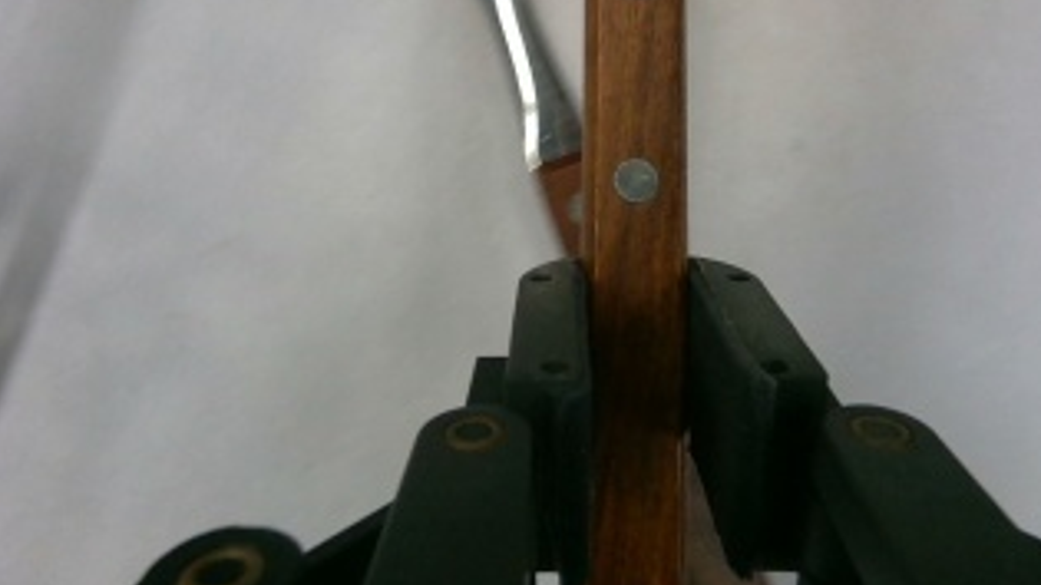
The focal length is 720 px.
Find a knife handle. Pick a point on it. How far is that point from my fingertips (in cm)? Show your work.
Where the fingertips would meet: pixel (635, 315), depth ≈ 11.4 cm
Knife handle: pixel (636, 47), depth ≈ 8.3 cm
Ahead = object depth - fingertip depth = 8.3 - 11.4 = -3.1 cm
Right of the fingertips ≈ -0.2 cm
Down from the fingertips ≈ -3.3 cm
Total distance = √(ahead² + right² + down²) = √((-3.1)² + (-0.2)² + (-3.3)²) = 4.5 cm
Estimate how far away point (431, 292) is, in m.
0.142
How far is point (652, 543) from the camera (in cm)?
8.8
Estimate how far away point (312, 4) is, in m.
0.140
